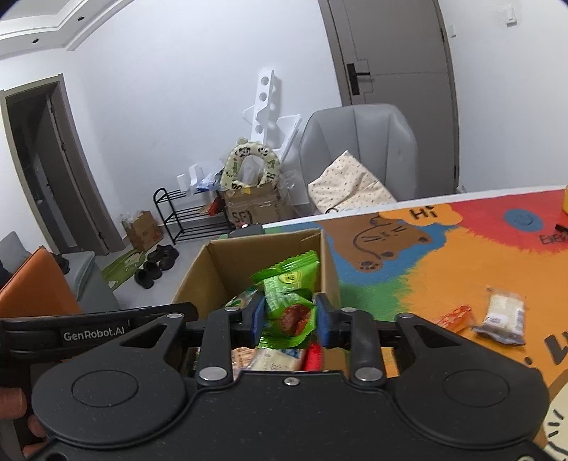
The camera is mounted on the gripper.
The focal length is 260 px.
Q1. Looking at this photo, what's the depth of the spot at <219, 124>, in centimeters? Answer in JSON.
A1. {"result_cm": 188.6}

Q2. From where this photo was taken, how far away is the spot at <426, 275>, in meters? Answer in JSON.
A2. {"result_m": 0.343}

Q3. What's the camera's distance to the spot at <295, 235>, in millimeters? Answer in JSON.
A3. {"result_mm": 322}

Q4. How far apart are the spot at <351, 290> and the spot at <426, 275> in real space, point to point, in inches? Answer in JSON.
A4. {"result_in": 4.5}

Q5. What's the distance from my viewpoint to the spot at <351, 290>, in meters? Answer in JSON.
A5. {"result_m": 0.359}

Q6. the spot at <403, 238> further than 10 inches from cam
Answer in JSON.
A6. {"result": true}

